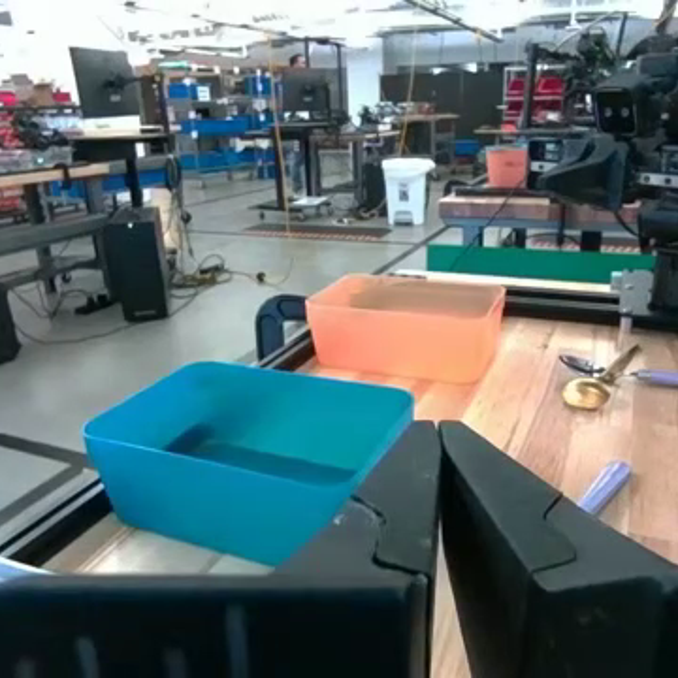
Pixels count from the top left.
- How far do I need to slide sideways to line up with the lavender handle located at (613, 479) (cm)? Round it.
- 15cm to the right to line up with the lavender handle located at (613, 479).
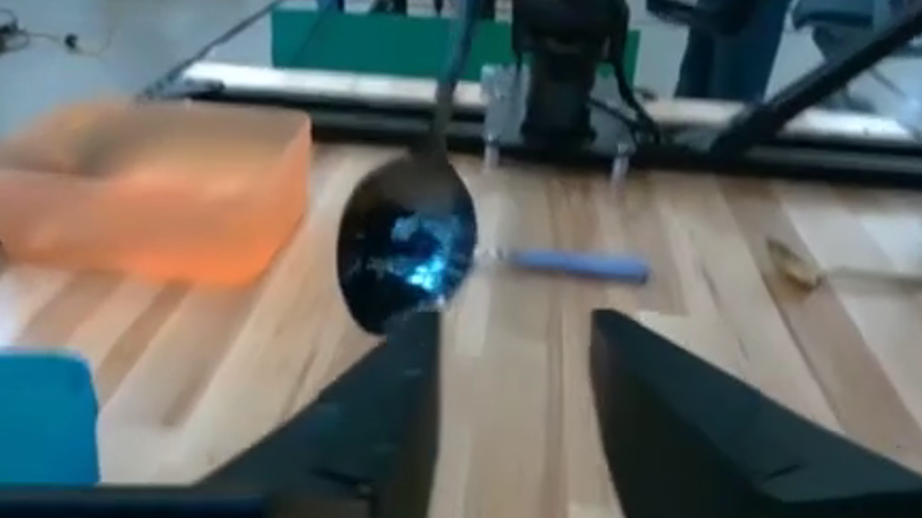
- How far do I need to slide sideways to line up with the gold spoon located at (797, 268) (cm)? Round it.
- 21cm to the right to line up with the gold spoon located at (797, 268).
